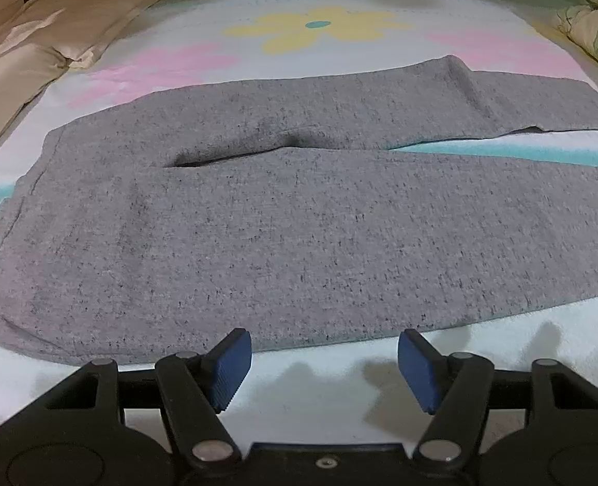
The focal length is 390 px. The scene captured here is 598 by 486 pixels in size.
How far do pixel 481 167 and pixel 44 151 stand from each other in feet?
1.735

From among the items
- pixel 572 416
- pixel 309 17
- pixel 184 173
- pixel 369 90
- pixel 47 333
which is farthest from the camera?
pixel 309 17

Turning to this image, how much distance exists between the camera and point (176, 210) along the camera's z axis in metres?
0.336

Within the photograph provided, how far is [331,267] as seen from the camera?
0.292 metres

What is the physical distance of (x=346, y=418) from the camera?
21.7 centimetres

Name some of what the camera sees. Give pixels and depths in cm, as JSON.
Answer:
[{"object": "floral sheet", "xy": [319, 29], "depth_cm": 64.2}]

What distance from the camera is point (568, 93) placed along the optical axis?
0.474 meters

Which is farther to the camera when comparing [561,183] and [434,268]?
[561,183]

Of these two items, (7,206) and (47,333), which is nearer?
(47,333)

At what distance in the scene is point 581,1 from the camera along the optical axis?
917 millimetres

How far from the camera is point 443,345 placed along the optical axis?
0.799 feet

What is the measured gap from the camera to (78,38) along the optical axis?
68.0 cm

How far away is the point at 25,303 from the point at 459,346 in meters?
0.339

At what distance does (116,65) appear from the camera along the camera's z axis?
62.2 cm

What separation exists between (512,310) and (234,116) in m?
0.364

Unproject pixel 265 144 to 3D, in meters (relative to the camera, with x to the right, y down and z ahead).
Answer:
(-0.035, -0.100, 0.382)

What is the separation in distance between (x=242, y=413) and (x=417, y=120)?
0.362 metres

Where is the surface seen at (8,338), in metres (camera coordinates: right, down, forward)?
(-0.247, 0.077, 0.247)
